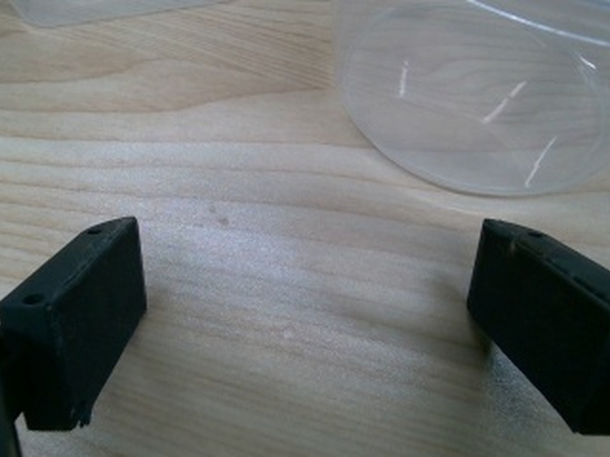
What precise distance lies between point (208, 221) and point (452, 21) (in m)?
0.116

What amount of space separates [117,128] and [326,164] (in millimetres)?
65

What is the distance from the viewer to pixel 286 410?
9.1cm

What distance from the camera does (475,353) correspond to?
10.0cm

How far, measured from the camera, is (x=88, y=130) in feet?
0.397

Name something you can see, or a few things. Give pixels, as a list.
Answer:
- clear bowl [487,105]

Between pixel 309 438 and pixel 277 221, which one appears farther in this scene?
pixel 277 221

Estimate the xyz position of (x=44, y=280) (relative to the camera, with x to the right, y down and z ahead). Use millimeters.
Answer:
(-41, 8, 62)

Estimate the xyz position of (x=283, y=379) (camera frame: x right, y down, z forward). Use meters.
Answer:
(-0.005, 0.034, 0.094)

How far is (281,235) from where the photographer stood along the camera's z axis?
0.110 meters

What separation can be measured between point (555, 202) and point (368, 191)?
5.2cm

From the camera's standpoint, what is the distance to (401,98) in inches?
5.32

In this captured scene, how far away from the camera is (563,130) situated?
13.4 cm

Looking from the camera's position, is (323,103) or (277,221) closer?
(277,221)

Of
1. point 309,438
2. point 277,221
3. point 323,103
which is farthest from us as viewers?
point 323,103

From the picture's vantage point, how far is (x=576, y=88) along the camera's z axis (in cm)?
14.2

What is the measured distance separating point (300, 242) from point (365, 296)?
0.021 metres

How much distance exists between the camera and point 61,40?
0.452 feet
